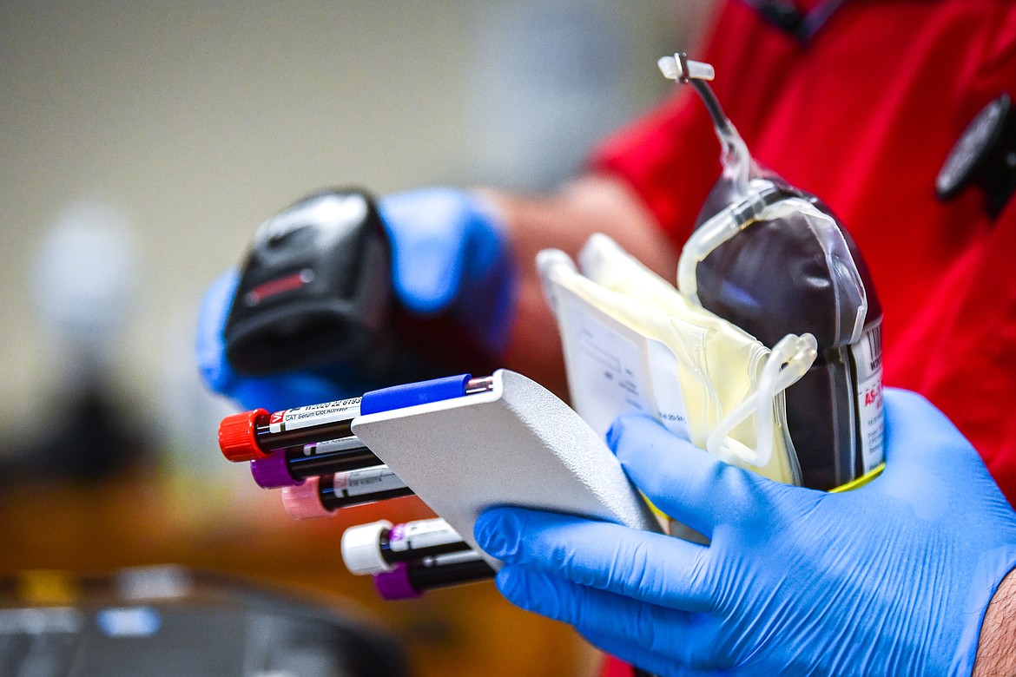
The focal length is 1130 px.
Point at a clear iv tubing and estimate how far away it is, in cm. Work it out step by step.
Location: (715, 112)
Endpoints: (677, 52), (746, 192)
Apparent span = sqrt((746 - 677)^2 + (192 - 52)^2) = 156 px
Actual span: about 5.8 cm
Distance from the camera = focal length * actual span / apparent span = 1130 * 5.8 / 156 = 42.0 cm
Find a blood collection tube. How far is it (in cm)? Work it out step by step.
Location: (330, 417)
Endpoints: (219, 444), (489, 377)
Apparent span = sqrt((489 - 219)^2 + (444 - 377)^2) = 278 px
Actual span: about 10.1 cm
Distance from the camera = focal length * actual span / apparent span = 1130 * 10.1 / 278 = 41.1 cm
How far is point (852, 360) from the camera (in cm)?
40.5
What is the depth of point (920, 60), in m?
0.527
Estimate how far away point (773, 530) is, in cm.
40.5
